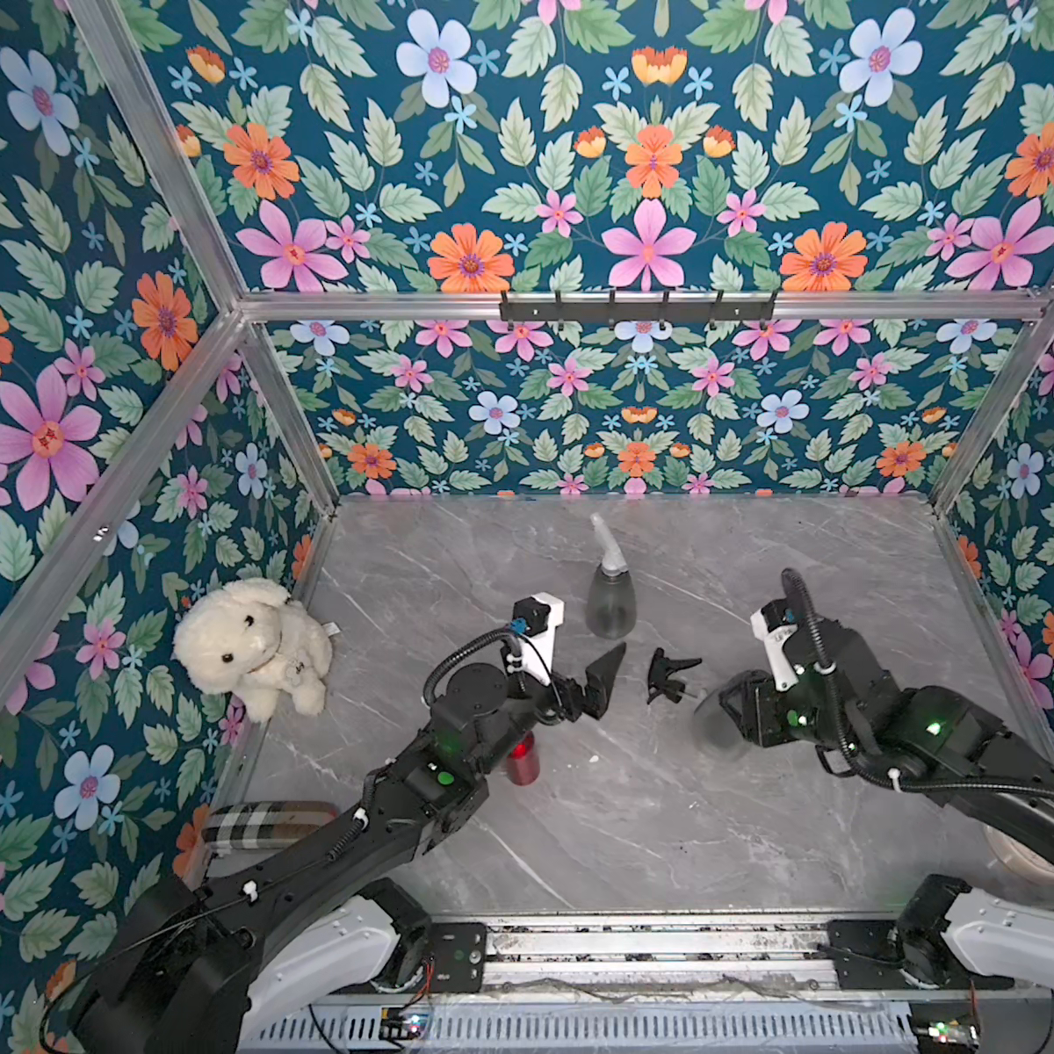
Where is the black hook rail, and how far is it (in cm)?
(611, 311), 94.3 cm
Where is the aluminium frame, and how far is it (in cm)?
(246, 317), 94.9 cm
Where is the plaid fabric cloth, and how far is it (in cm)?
(230, 832), 81.1 cm
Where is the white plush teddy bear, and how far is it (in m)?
(249, 640), 0.835 m
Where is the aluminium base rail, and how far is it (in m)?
(456, 954), 0.756 m
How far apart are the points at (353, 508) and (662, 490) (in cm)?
59.6
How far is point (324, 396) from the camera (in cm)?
109.6
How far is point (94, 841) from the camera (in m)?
0.725
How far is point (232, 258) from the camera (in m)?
0.906
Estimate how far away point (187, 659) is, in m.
0.820
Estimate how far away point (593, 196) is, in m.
0.846
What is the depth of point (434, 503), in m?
1.239
